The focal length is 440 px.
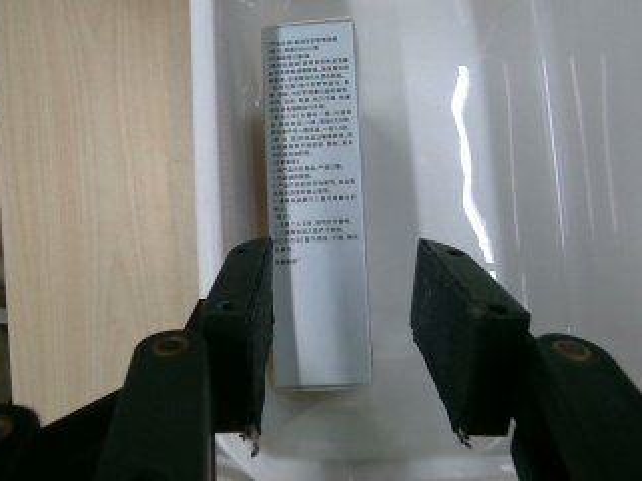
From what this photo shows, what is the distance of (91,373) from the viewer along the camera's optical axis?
9.61 inches

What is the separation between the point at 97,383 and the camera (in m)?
0.24

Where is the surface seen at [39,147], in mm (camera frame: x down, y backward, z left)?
(-57, -254, 171)

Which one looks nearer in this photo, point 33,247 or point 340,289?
point 340,289

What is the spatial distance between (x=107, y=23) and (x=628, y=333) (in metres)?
0.35

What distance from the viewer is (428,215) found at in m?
0.25

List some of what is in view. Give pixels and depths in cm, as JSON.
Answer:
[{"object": "long grey box", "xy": [313, 171], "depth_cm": 15.9}]

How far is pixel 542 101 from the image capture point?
256 mm

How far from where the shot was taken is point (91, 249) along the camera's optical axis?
250 millimetres

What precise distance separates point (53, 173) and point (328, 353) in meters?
0.21

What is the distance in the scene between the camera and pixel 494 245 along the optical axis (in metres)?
0.25

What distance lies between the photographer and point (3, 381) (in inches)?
12.64

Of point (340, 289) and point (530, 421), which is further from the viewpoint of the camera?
point (340, 289)

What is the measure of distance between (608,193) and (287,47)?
20.1 cm

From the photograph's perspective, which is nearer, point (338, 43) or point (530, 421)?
point (530, 421)

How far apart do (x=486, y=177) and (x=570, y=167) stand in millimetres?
47

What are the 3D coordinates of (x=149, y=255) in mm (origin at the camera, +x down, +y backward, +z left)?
(9, -250, 101)

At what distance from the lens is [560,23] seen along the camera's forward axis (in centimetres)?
25.7
